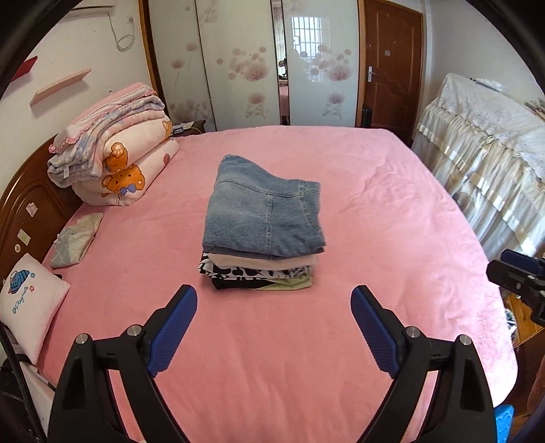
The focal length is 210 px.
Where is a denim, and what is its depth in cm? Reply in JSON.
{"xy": [265, 214], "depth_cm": 51.9}
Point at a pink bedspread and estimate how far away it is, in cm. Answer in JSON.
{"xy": [264, 366], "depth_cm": 39.7}
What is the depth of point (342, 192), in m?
0.785
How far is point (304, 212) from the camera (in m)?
0.513
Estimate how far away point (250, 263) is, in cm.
49.3
